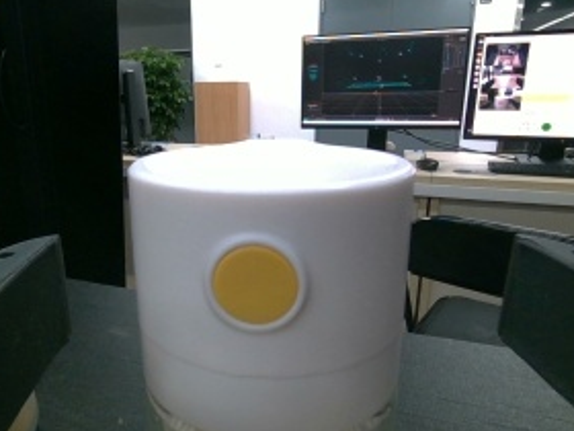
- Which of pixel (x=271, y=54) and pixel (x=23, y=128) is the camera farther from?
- Pixel (x=271, y=54).
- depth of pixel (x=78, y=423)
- 0.20 m.
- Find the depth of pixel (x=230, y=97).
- 4.11 m.
